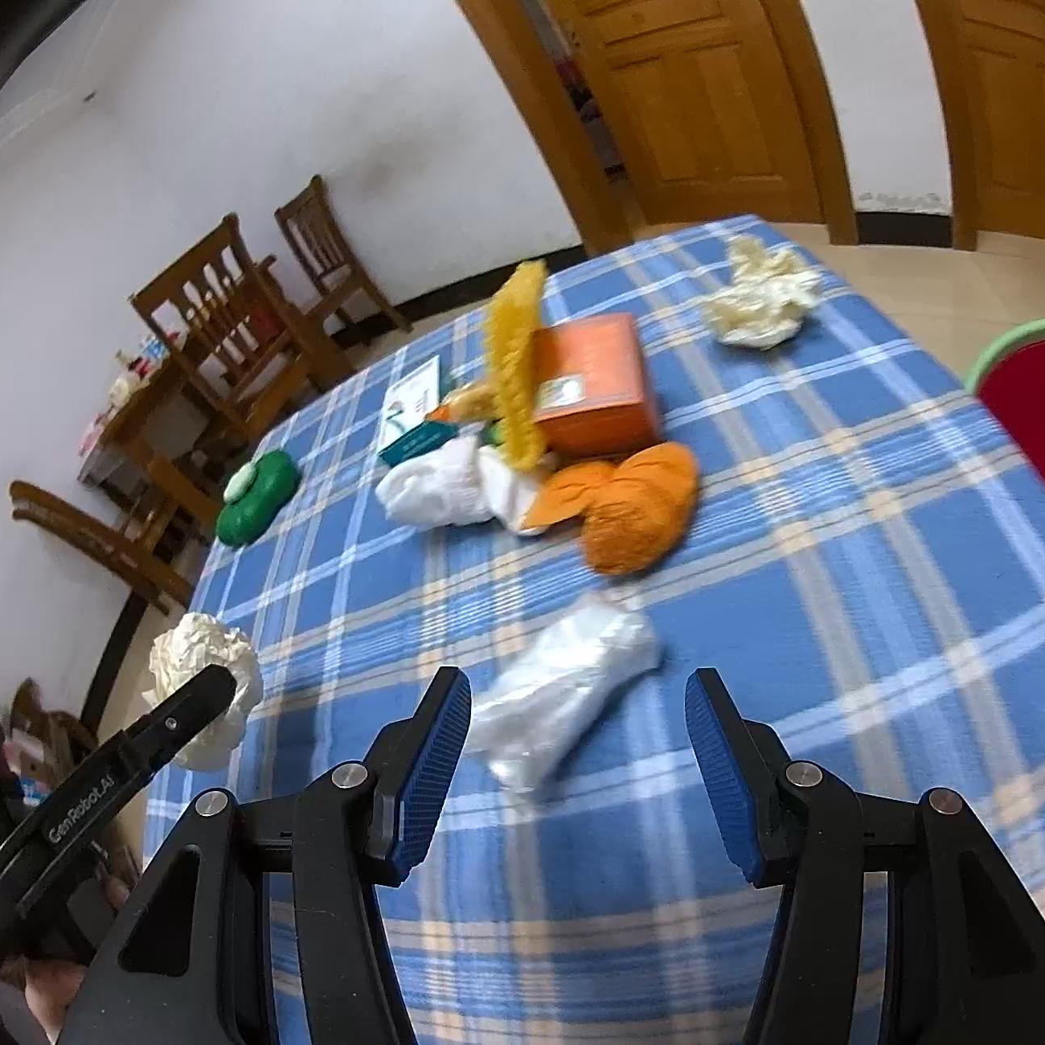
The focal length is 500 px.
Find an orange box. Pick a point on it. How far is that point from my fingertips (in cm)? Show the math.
Where the fingertips would meet: pixel (586, 686), depth ≈ 12.9 cm
Orange box: pixel (595, 404), depth ≈ 18.1 cm
Ahead = object depth − fingertip depth = 18.1 − 12.9 = 5.2 cm
Right of the fingertips ≈ 0.4 cm
Down from the fingertips ≈ -9.1 cm
Straight-line distance = √(ahead² + right² + down²) = √(5.2² + 0.4² + (-9.1)²) = 10.5 cm
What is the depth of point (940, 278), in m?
1.02
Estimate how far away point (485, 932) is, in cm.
12.7
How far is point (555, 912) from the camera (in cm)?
12.5
